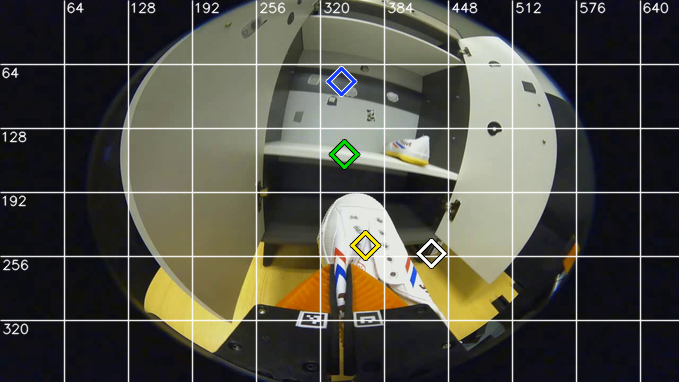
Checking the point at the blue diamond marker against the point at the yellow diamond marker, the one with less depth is the point at the yellow diamond marker.
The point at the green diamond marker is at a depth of twelve inches.
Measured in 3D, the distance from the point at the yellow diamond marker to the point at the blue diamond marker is twenty-five inches.
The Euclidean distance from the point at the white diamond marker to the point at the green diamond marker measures nineteen inches.
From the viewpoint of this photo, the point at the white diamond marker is nineteen inches away.
